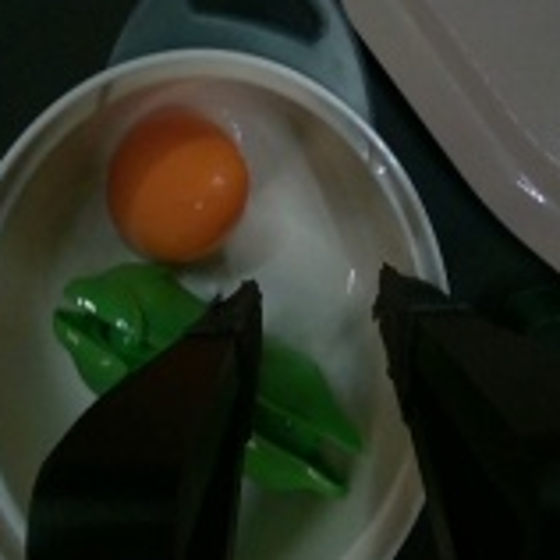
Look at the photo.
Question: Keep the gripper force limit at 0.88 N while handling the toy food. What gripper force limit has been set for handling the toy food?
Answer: The gripper force limit is 0.88 N.

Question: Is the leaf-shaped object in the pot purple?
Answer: No, it's green.

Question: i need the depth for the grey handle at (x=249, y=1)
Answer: 163 mm.

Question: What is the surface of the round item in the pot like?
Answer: It looks smooth and slightly shiny, with no printed pattern.

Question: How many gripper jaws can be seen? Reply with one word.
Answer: Two

